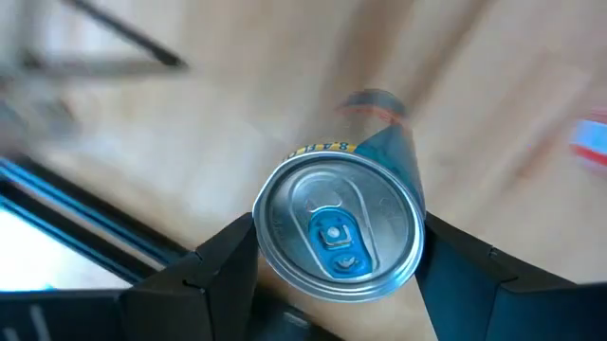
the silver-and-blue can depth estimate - 4 inches
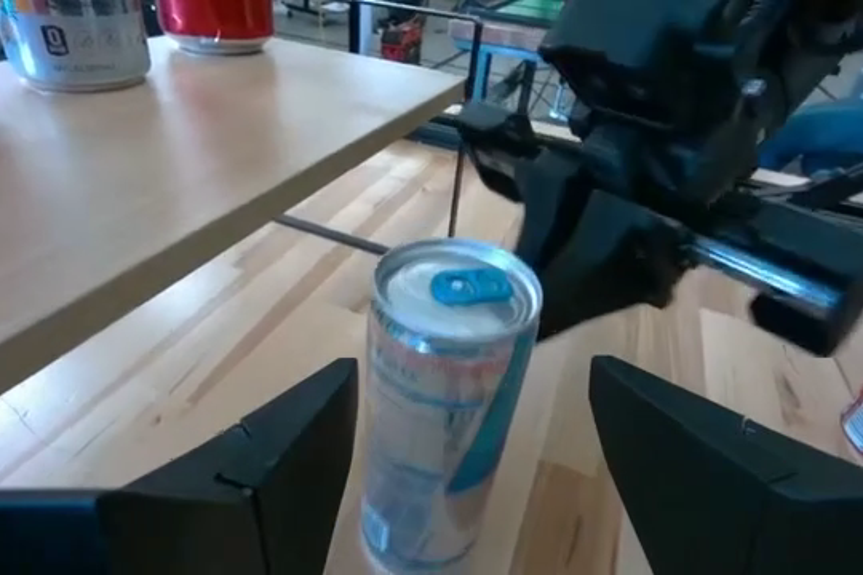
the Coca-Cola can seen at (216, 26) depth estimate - 12 inches
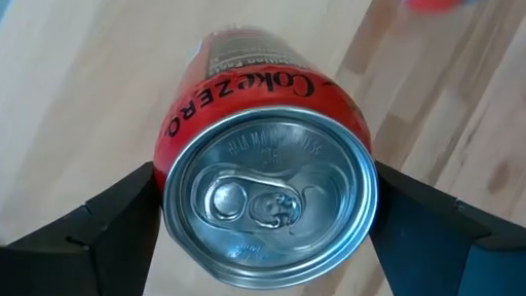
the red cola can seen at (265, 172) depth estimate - 3 inches
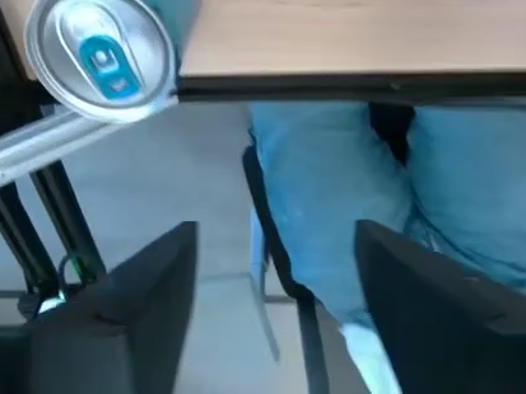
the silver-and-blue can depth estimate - 5 inches
